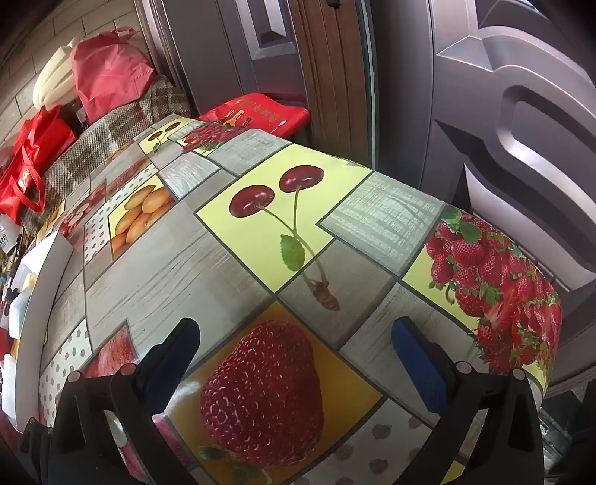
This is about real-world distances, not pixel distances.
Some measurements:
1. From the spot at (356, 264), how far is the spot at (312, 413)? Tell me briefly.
~8.8 centimetres
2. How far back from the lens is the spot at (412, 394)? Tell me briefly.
The camera is 8.6 centimetres from the spot at (412, 394).
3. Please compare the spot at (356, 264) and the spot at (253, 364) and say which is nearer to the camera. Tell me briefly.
Closer: the spot at (253, 364)
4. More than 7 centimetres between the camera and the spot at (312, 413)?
yep
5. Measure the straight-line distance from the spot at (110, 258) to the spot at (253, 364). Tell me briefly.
Around 20.6 centimetres, point to point.
